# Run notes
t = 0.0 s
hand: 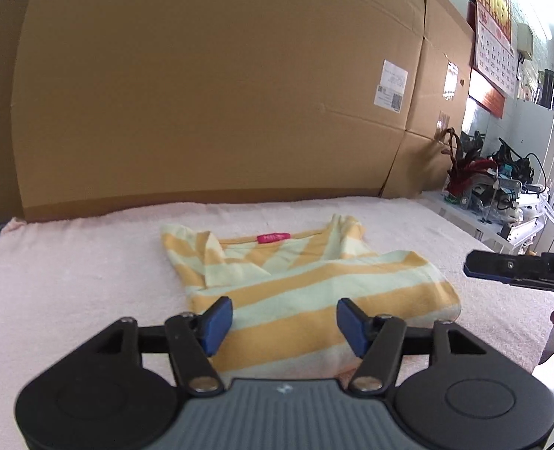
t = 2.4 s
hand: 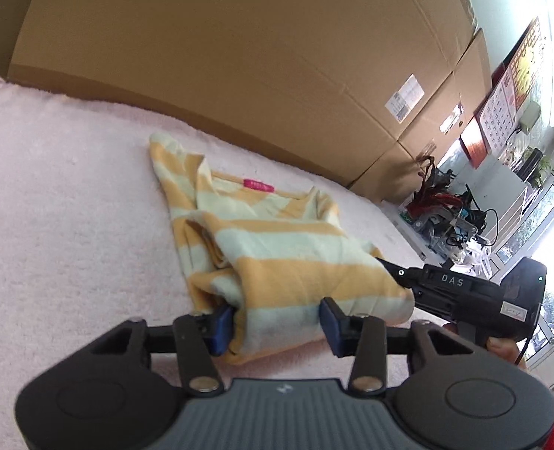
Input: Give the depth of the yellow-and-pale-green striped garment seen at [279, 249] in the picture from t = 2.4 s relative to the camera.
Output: 144 millimetres.
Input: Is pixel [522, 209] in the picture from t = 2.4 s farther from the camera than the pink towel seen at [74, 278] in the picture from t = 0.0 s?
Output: Yes.
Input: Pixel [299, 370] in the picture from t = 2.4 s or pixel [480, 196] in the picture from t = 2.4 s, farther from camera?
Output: Pixel [480, 196] in the picture from t = 2.4 s.
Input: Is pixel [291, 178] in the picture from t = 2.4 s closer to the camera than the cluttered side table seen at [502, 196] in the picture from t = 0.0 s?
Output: Yes.
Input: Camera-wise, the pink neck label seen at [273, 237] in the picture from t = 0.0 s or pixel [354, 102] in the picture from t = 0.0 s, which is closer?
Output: The pink neck label seen at [273, 237] in the picture from t = 0.0 s.
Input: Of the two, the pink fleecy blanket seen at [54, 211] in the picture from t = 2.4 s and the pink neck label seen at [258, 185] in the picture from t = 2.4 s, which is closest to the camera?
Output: The pink fleecy blanket.
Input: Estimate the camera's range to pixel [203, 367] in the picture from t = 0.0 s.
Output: 66 millimetres.
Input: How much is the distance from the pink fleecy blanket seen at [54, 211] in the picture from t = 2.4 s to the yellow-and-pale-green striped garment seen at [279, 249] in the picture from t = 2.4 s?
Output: 146 millimetres.
